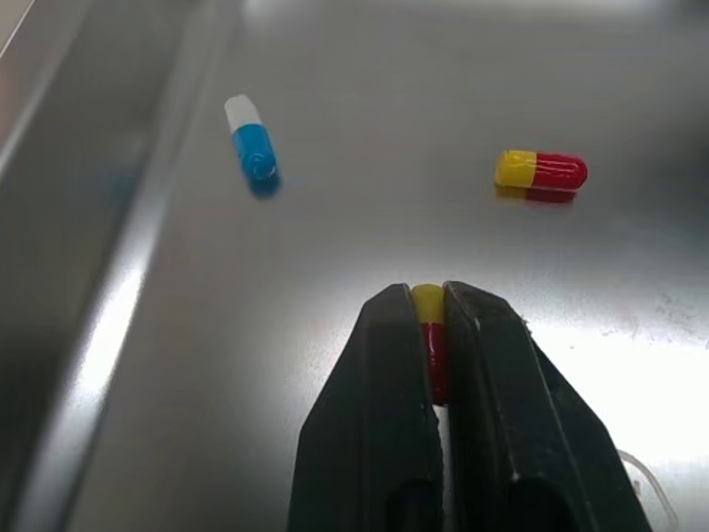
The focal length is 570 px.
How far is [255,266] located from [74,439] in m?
0.042

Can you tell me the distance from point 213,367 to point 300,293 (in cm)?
2.0

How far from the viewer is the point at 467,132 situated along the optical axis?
4.78 inches

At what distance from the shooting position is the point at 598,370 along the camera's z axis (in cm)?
9.6

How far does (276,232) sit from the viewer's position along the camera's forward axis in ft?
0.370

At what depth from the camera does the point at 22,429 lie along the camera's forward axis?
0.305 ft

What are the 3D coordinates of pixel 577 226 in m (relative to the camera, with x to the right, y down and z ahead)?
(0.044, -0.008, 0.109)

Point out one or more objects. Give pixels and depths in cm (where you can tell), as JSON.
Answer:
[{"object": "blue-white capsule", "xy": [251, 138], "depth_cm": 11.5}, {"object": "red-yellow capsule", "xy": [429, 334]}]

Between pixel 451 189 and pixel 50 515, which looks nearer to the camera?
pixel 50 515

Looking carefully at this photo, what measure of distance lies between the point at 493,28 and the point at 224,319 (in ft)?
0.307

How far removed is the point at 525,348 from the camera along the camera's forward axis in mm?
75

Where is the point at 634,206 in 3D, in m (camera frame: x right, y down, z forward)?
(0.056, -0.012, 0.110)

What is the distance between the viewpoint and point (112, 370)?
0.102m

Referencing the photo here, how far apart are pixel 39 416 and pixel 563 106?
117 millimetres

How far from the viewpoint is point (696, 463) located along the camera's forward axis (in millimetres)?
89

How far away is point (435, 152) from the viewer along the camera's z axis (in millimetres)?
119
